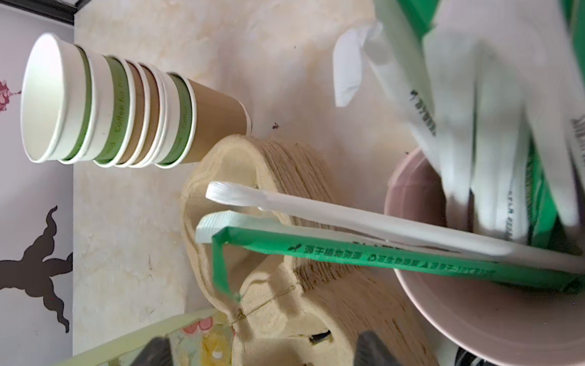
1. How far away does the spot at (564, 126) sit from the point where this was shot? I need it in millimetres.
approx. 105 millimeters
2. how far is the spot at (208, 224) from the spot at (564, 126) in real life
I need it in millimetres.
approx. 115 millimeters
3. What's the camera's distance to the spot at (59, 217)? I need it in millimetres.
approx. 701 millimeters
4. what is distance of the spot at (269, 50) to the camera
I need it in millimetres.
approx. 354 millimeters
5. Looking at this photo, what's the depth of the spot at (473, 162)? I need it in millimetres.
approx. 143 millimeters
